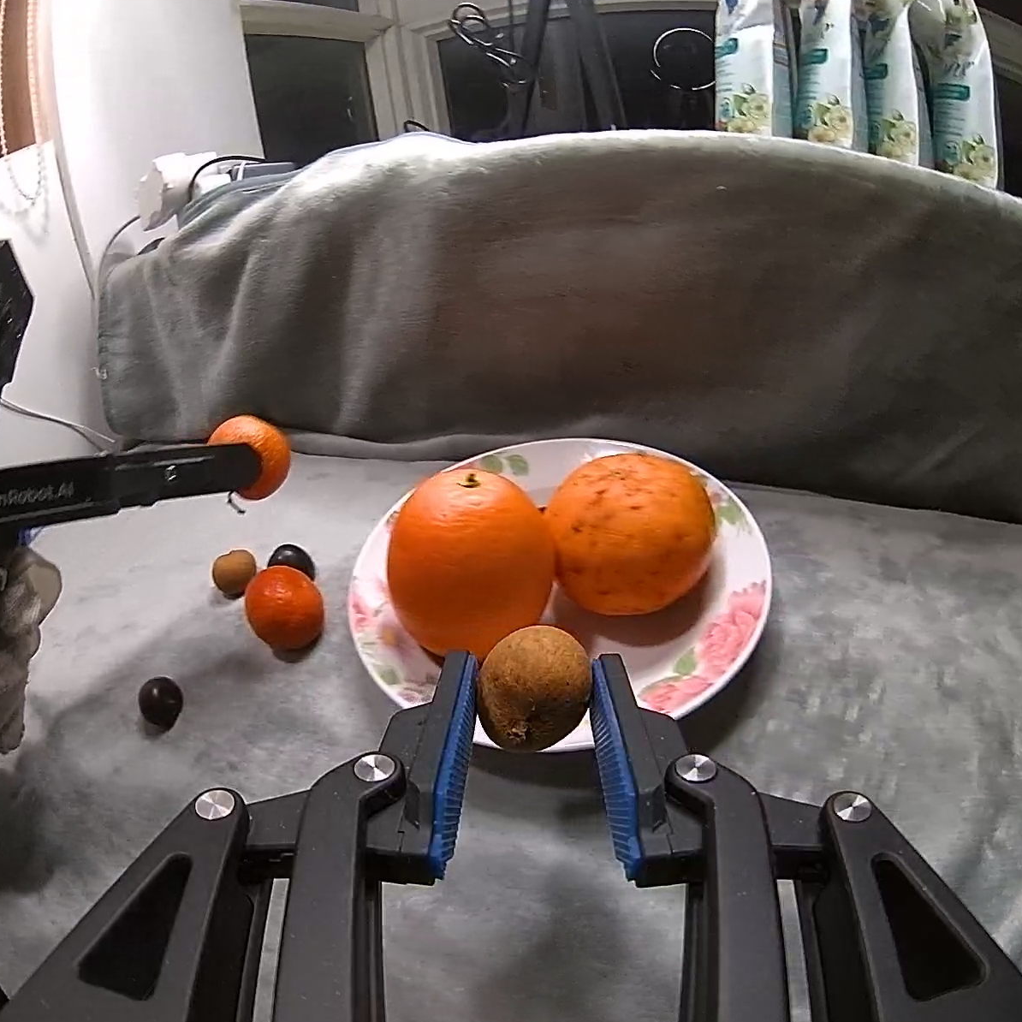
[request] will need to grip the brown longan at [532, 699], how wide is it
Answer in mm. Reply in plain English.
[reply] To fit around the brown longan at [532, 699], the fingers should spread 24 millimeters.
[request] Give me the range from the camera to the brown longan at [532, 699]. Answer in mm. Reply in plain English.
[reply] Seen from the camera, the brown longan at [532, 699] lies at a depth of 105 millimeters.
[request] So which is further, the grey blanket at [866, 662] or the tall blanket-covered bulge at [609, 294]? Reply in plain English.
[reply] Of the two, the grey blanket at [866, 662] and the tall blanket-covered bulge at [609, 294], the farther is the tall blanket-covered bulge.
